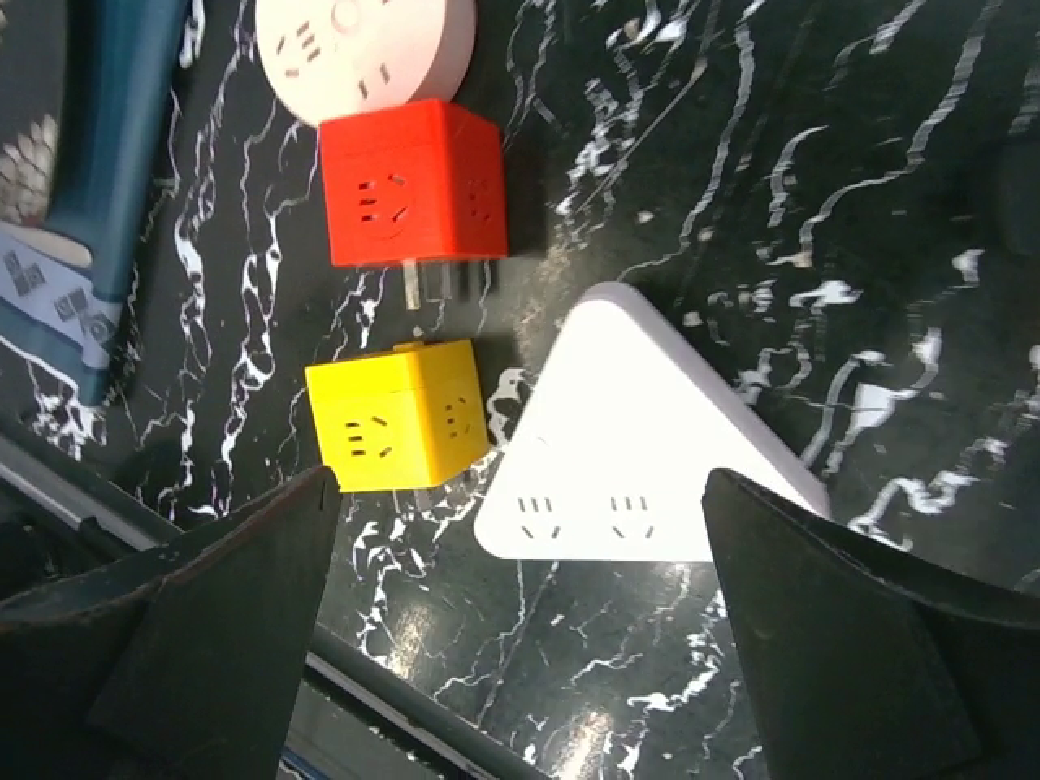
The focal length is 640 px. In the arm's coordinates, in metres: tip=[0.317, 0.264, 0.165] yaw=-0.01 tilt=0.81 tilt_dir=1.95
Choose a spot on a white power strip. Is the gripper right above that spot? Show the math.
White power strip: pixel (629, 418)
Where the gripper would land: (624, 411)
Gap right in the picture ≈ 0.002 m
Gap up in the picture ≈ -0.003 m
Picture right, in the arm's axes = (cos(yaw), sin(yaw)) = (cos(-0.01), sin(-0.01)) = (1.000, -0.010)
Picture up, in the arm's axes = (-sin(yaw), cos(yaw)) = (0.010, 1.000)
Move = gap right × picture right + gap up × picture up = 0.002 × (1.000, -0.010) + (-0.003) × (0.010, 1.000) = (0.002, -0.003) m
New position = tip + move = (0.317, 0.264) + (0.002, -0.003) = (0.319, 0.261) m
Distance to move = √(0.002² + (-0.003)²) = 0.004 m
Lined up (within 0.02 m)? 0.004 < 0.02, so yes
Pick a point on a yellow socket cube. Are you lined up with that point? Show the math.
Yellow socket cube: pixel (398, 415)
Where the gripper would land: (624, 411)
Gap right in the picture ≈ -0.092 m
Gap up in the picture ≈ -0.005 m
Picture right, in the arm's axes = (cos(yaw), sin(yaw)) = (cos(-0.01), sin(-0.01)) = (1.000, -0.010)
Picture up, in the arm's axes = (-sin(yaw), cos(yaw)) = (0.010, 1.000)
Move = gap right × picture right + gap up × picture up = -0.092 × (1.000, -0.010) + (-0.005) × (0.010, 1.000) = (-0.092, -0.004) m
New position = tip + move = (0.317, 0.264) + (-0.092, -0.004) = (0.225, 0.260) m
Distance to move = √((-0.092)² + (-0.004)²) = 0.092 m
Lined up (within 0.02 m)? 0.092 ≥ 0.02, so no
